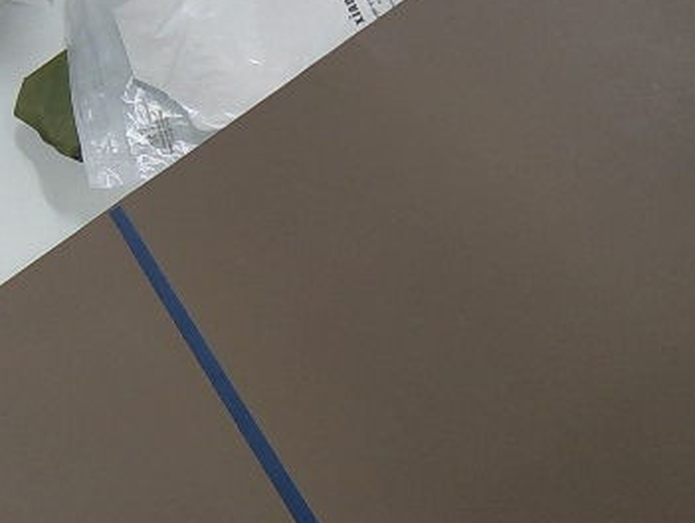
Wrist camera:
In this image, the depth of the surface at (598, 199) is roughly twenty-one inches.
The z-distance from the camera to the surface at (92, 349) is twenty-three inches.
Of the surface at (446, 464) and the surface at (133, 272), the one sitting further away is the surface at (133, 272).
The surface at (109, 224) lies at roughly twenty-five inches from the camera.
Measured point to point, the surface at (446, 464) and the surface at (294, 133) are ten inches apart.
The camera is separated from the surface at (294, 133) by twenty-five inches.
